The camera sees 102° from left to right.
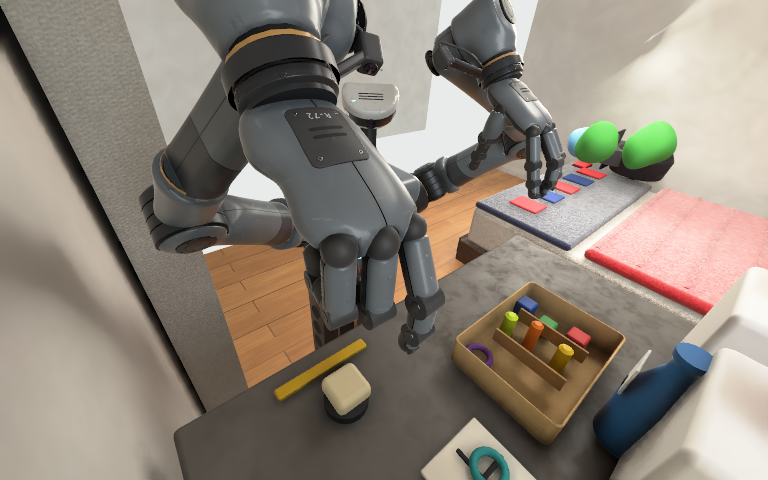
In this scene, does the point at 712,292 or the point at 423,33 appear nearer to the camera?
the point at 712,292

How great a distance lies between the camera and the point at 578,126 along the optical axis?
3952mm

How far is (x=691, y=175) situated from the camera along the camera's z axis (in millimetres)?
3290

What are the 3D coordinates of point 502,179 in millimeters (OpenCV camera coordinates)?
(1778, -908, 4688)

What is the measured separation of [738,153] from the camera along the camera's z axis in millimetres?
2988

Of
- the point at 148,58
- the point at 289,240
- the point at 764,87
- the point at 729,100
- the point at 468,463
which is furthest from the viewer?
the point at 148,58

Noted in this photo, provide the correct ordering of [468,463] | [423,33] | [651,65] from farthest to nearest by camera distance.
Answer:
1. [423,33]
2. [651,65]
3. [468,463]

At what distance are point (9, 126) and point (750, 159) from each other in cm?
470.9

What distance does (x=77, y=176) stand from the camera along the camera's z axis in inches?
25.93

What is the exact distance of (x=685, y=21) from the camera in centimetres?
298.1

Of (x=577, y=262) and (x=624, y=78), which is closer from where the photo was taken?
(x=577, y=262)

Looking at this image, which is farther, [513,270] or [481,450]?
[513,270]

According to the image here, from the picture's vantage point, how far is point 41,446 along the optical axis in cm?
19.1

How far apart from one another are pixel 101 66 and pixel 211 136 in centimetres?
49.7

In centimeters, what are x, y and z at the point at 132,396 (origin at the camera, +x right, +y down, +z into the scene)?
(-33.3, 20.7, 41.3)

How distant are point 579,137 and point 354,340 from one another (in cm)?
345.3

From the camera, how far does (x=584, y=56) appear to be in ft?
12.05

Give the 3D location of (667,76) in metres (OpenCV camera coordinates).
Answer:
(2.898, -1.671, 3.193)

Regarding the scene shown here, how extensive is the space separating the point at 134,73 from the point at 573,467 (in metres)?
0.95

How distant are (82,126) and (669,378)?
0.97m

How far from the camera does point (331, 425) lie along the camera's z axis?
395 mm

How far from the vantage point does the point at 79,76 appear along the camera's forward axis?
0.56 meters

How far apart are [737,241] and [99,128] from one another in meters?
3.52
